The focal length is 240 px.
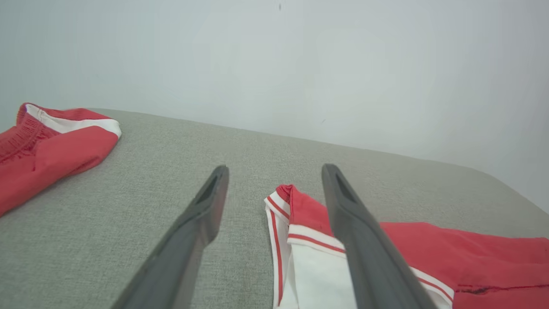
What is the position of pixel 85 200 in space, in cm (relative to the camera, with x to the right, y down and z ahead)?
(-19.6, 4.8, 23.0)

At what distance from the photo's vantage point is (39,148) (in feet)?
0.781

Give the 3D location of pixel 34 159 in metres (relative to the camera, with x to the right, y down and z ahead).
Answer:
(-0.263, 0.005, 0.240)

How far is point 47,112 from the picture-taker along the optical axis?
298 mm

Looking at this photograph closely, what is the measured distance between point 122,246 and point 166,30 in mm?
506

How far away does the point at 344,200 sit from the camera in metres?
0.083

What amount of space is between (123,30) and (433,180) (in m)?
0.742

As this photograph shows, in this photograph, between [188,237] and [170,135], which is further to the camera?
[170,135]

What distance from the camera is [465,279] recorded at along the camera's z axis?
0.218m

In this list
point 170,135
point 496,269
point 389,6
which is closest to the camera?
point 496,269

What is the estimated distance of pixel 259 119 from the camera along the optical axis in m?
0.646

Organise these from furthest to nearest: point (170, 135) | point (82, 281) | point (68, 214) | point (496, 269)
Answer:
point (170, 135) > point (496, 269) > point (68, 214) > point (82, 281)

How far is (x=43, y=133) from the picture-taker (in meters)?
0.274

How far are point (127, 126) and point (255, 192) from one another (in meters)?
0.261

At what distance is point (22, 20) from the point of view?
48.5cm

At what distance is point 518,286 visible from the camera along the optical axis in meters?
0.229

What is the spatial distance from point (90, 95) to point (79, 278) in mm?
561

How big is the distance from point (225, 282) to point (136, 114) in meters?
0.393

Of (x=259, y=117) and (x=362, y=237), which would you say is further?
(x=259, y=117)

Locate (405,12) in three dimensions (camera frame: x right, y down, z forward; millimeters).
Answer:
(321, -348, 567)

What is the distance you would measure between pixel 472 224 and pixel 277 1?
0.574 meters

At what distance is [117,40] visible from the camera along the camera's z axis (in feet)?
1.729
